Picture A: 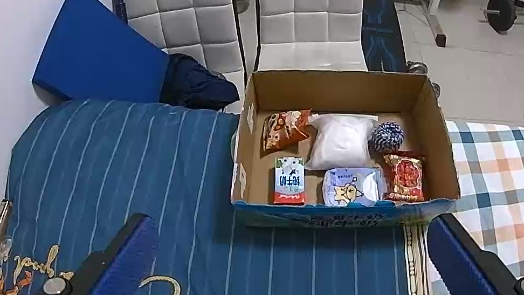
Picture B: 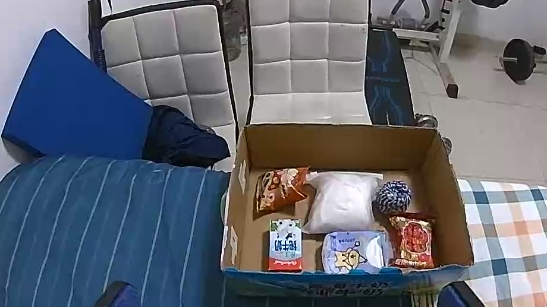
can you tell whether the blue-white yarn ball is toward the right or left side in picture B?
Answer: right
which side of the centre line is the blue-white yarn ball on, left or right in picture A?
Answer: right
